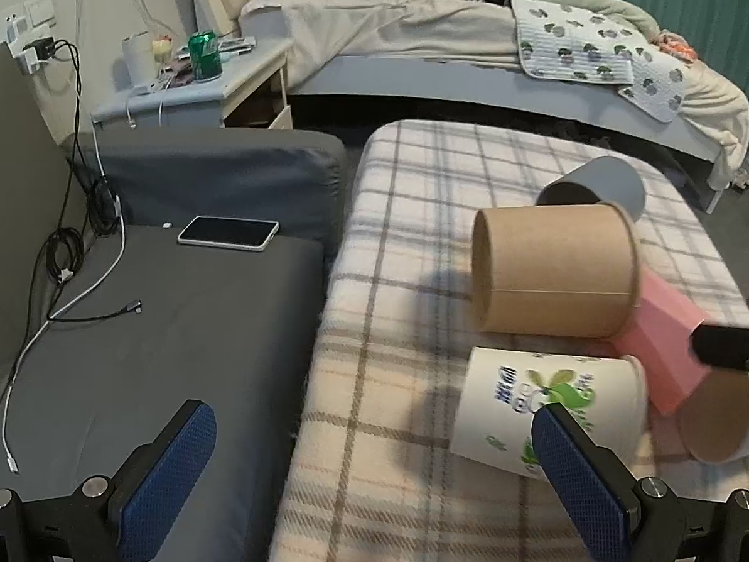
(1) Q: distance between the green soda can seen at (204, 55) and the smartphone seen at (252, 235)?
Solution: around 17.3 in
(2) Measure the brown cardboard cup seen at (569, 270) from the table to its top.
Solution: around 3.1 in
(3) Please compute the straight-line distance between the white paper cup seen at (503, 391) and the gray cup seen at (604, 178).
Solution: around 7.9 in
